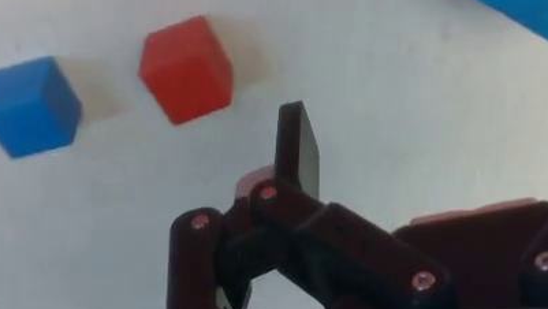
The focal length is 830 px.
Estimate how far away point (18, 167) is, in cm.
40.7
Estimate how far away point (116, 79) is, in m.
0.375
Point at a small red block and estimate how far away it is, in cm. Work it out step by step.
Location: (185, 62)
Endpoints: (169, 27), (203, 115)
Span in pixels = sqrt((203 - 169)^2 + (115 - 27)^2) = 94 px
Real span ≈ 3.9 cm
Distance = focal length * real span / span in pixels = 830 * 3.9 / 94 = 34.4 cm
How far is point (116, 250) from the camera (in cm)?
45.1
